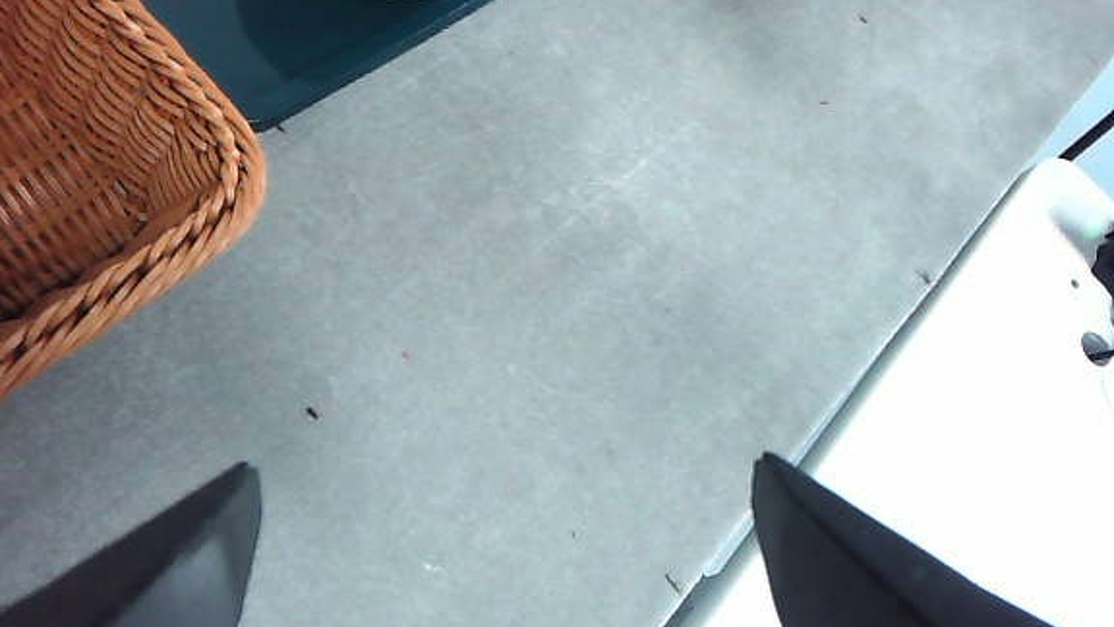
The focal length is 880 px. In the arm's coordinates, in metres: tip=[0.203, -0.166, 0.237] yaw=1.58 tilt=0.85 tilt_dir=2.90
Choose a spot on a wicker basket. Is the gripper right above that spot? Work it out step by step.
Wicker basket: pixel (105, 169)
Spot straight below the gripper: (351, 617)
Gap right in the image ≈ -0.106 m
Gap up in the image ≈ 0.154 m
Image right, in the arm's axes = (cos(yaw), sin(yaw)) = (cos(1.58), sin(1.58)) = (-0.009, 1.000)
Image up, in the arm's axes = (-sin(yaw), cos(yaw)) = (-1.000, -0.009)
Move = gap right × image right + gap up × image up = -0.106 × (-0.009, 1.000) + 0.154 × (-1.000, -0.009) = (-0.153, -0.107) m
Goal = tip + move = (0.203, -0.166) + (-0.153, -0.107) = (0.050, -0.273) m
Distance to move = √((-0.153)² + (-0.107)²) = 0.187 m
Lined up (within 0.02 m)? 0.187 ≥ 0.02, so no
